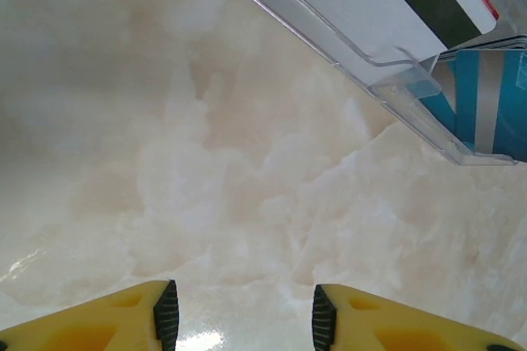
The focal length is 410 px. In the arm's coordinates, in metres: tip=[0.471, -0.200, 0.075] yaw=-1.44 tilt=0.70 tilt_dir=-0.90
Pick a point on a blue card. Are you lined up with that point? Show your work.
Blue card: pixel (524, 104)
Going straight down, the gripper lands at: (149, 237)
Error right in the picture ≈ 0.142 m
Error up in the picture ≈ 0.047 m
Picture right, in the arm's axes = (cos(yaw), sin(yaw)) = (cos(-1.44), sin(-1.44)) = (0.130, -0.991)
Picture up, in the arm's axes = (-sin(yaw), cos(yaw)) = (0.991, 0.130)
Move = error right · picture right + error up · picture up = 0.142 · (0.130, -0.991) + 0.047 · (0.991, 0.130) = (0.065, -0.135) m
Goal = tip + move = (0.471, -0.200) + (0.065, -0.135) = (0.536, -0.335) m
Length of the move = √(0.065² + (-0.135)²) = 0.150 m
Lined up (within 0.02 m)? 0.150 ≥ 0.02, so no
